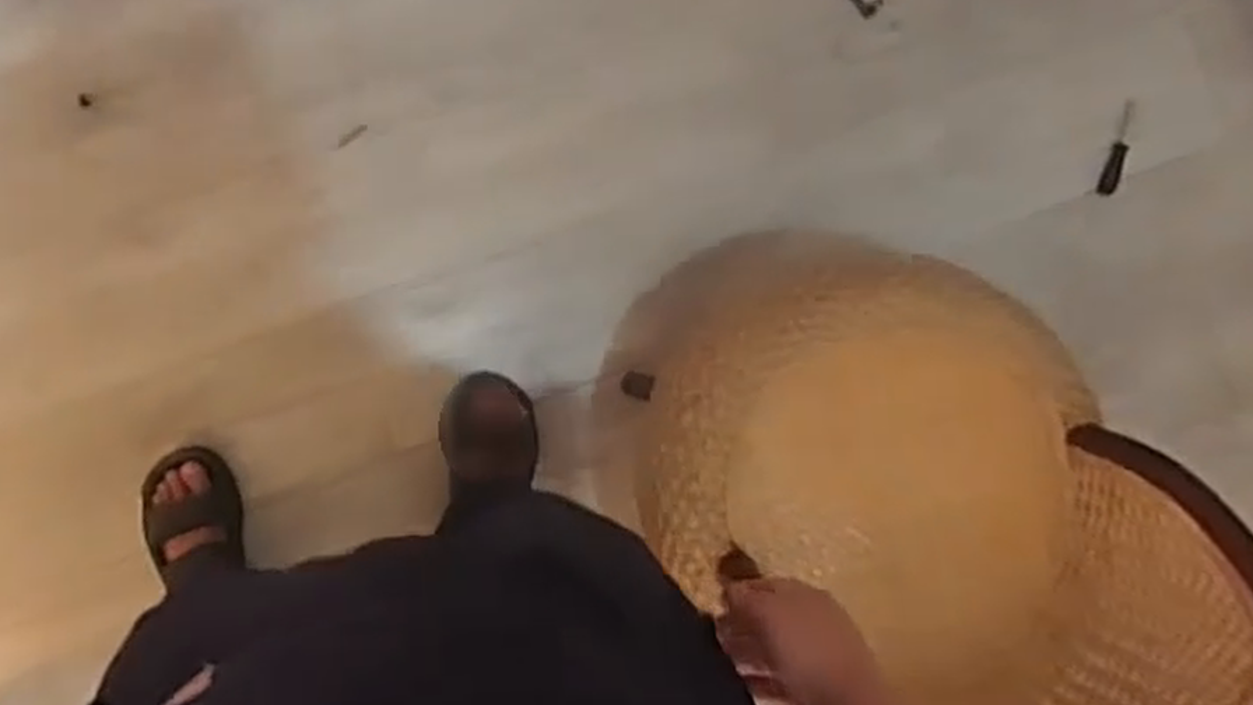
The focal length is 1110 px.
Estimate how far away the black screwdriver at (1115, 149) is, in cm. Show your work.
Edge pixels: (1134, 102), (1100, 197)
Real span across the view ~ 13.8 cm
Span in pixels = sqrt((1134 - 1100)**2 + (197 - 102)**2) = 101 px
Distance from the camera = focal length * real span / span in pixels = 1110 * 13.8 / 101 = 151.7 cm
